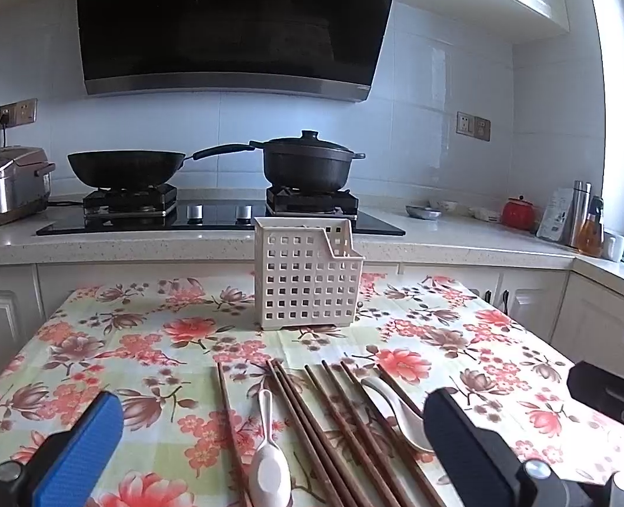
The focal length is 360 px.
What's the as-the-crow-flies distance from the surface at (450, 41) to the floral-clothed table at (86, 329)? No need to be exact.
My estimate is 153 centimeters.

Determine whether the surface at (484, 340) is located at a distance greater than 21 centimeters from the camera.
Yes

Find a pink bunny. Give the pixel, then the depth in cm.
I can't find the pink bunny in this picture.

